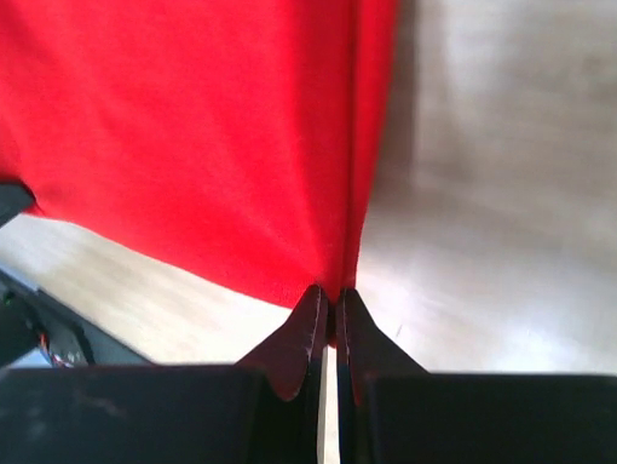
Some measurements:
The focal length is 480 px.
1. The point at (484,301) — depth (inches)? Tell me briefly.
About 6.0 inches.
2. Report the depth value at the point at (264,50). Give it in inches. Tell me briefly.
The depth is 5.6 inches.
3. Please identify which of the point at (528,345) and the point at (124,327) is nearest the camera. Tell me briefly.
The nearer one is the point at (528,345).
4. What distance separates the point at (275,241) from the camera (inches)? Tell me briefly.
The point at (275,241) sits about 6.8 inches away.
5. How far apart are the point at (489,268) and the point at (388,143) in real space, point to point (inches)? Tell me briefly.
Just about 2.0 inches.
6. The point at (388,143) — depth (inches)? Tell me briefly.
Roughly 5.7 inches.
